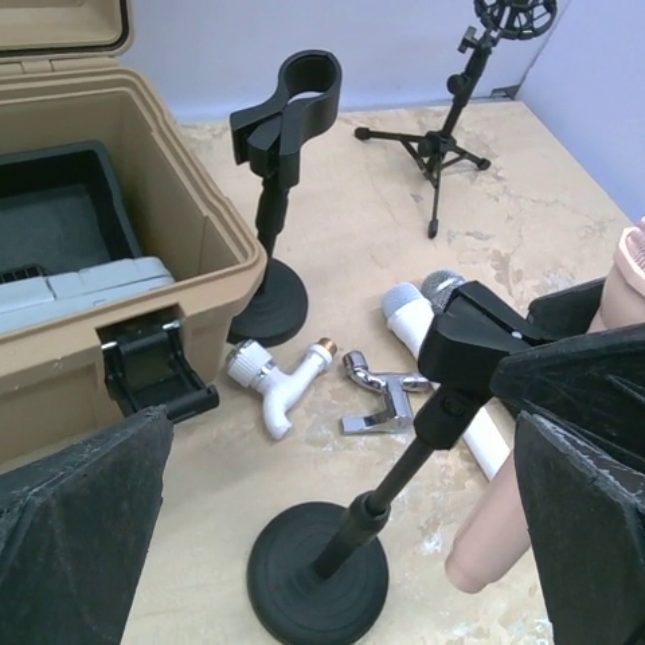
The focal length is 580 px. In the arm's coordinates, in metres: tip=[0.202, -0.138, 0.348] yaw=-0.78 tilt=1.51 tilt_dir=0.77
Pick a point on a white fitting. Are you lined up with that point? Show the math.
White fitting: at (253, 368)
Spot straight below the gripper: below the picture
Error right in the picture ~ -0.015 m
Error up in the picture ~ 0.212 m
Picture right, in the arm's axes = (cos(yaw), sin(yaw)) = (cos(-0.78), sin(-0.78)) = (0.711, -0.703)
Picture up, in the arm's axes = (-sin(yaw), cos(yaw)) = (0.703, 0.711)
Move = error right * picture right + error up * picture up = -0.015 * (0.711, -0.703) + 0.212 * (0.703, 0.711) = (0.138, 0.161) m
Goal = tip + move = (0.202, -0.138) + (0.138, 0.161) = (0.340, 0.023) m
Distance to move = sqrt(0.138**2 + 0.161**2) = 0.212 m
Lined up (within 0.02 m)? 0.212 >= 0.02, so no
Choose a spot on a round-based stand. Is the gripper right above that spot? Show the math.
Round-based stand: at (312, 610)
Spot straight below the gripper: below the picture
Error right in the picture ~ 0.054 m
Error up in the picture ~ 0.025 m
Picture right, in the arm's axes = (cos(yaw), sin(yaw)) = (cos(-0.78), sin(-0.78)) = (0.711, -0.703)
Picture up, in the arm's axes = (-sin(yaw), cos(yaw)) = (0.703, 0.711)
Move = error right * picture right + error up * picture up = 0.054 * (0.711, -0.703) + 0.025 * (0.703, 0.711) = (0.056, -0.020) m
Goal = tip + move = (0.202, -0.138) + (0.056, -0.020) = (0.258, -0.158) m
Distance to move = sqrt(0.056**2 + (-0.020)**2) = 0.059 m
Lined up (within 0.02 m)? 0.059 >= 0.02, so no
